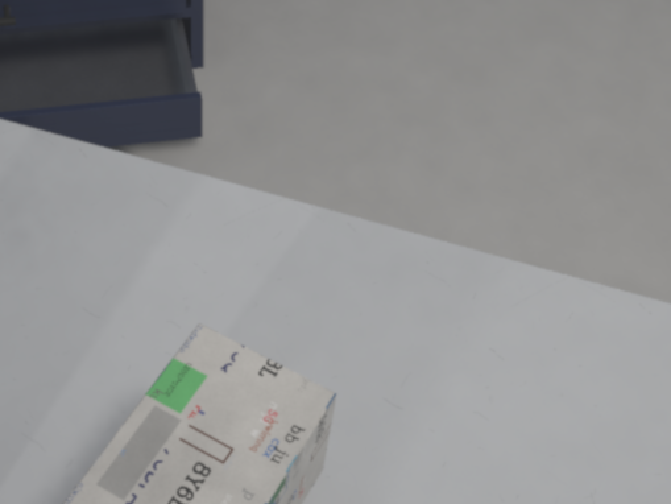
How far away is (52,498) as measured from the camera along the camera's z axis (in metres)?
0.52

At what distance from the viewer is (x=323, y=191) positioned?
153.2cm

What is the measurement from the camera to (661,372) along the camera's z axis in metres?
0.60

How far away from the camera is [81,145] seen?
658mm

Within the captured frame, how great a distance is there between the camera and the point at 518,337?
0.60m

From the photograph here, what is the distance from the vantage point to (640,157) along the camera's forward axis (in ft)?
5.33

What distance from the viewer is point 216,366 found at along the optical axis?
489 mm

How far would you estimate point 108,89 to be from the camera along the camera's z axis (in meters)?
1.59

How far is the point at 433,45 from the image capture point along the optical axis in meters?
1.73
